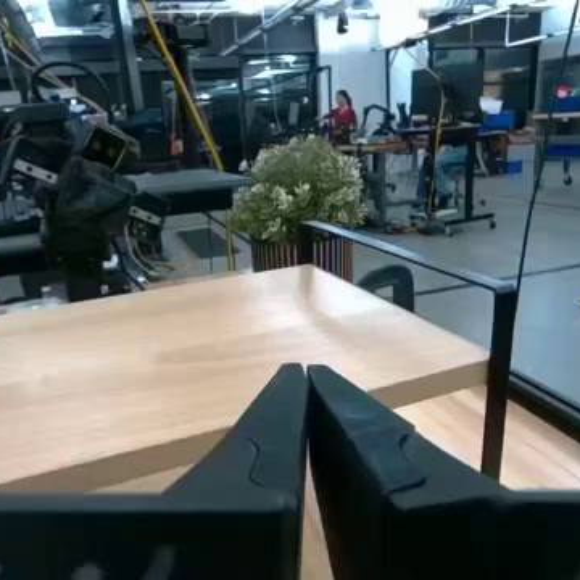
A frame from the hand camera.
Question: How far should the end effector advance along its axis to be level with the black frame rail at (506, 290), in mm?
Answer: 112 mm or so.

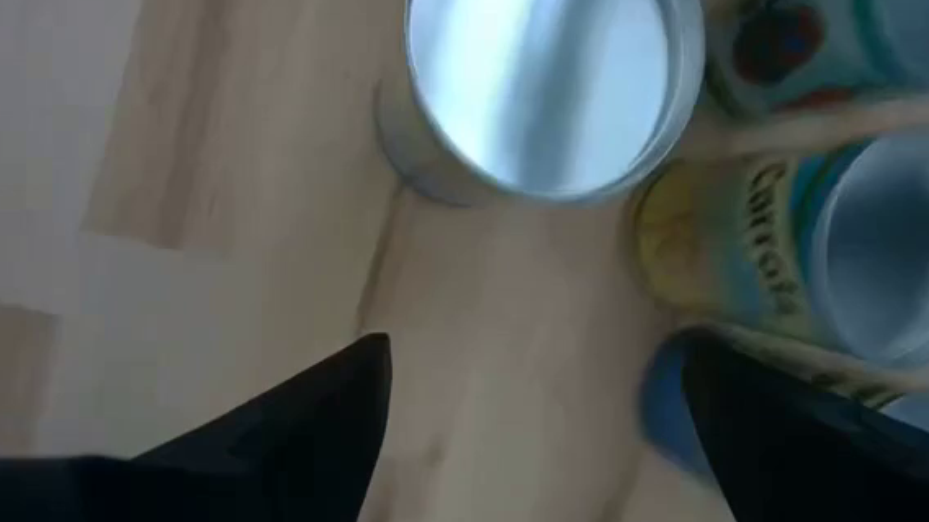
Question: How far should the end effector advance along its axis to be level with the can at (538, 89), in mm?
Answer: 21 mm or so.

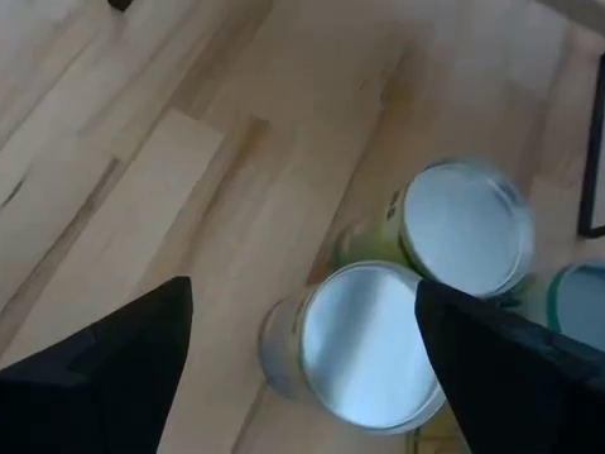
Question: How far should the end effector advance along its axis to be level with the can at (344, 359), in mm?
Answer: 37 mm or so.

